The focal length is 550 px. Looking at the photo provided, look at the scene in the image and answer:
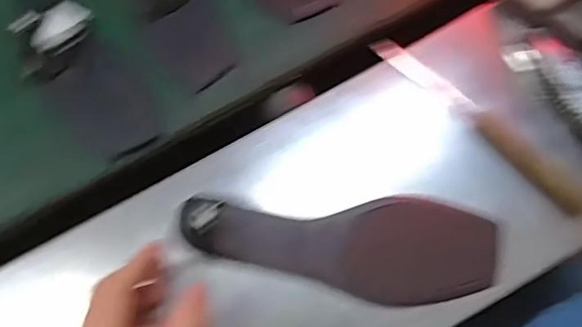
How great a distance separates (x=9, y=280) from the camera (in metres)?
0.415

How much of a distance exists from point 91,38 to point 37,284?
0.215m

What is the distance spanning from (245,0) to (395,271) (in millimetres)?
271

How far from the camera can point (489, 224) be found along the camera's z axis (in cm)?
39.7

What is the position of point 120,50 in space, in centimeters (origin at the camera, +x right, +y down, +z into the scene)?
(-15.0, -10.0, 48.3)

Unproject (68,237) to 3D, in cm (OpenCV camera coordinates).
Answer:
(-17.9, 5.9, 43.9)

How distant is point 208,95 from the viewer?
45.9cm

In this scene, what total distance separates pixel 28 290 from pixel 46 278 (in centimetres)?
1.5

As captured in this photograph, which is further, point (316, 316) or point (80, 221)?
point (80, 221)

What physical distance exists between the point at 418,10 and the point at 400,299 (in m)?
0.268

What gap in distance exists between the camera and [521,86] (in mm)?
434

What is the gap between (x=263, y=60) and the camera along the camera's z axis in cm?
47.6

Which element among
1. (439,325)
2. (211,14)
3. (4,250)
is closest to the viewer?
(439,325)

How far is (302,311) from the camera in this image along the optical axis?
0.385 metres

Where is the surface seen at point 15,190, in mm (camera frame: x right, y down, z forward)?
(-303, 30, 602)

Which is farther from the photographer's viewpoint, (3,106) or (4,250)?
(3,106)

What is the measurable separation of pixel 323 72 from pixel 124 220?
0.206 meters

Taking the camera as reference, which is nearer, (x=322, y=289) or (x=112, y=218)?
(x=322, y=289)

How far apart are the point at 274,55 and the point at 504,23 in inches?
7.62

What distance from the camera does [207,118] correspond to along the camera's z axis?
0.451 m

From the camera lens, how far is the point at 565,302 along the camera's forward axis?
1.525ft

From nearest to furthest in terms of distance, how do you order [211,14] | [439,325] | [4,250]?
[439,325] < [4,250] < [211,14]

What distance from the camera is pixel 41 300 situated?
42.1cm
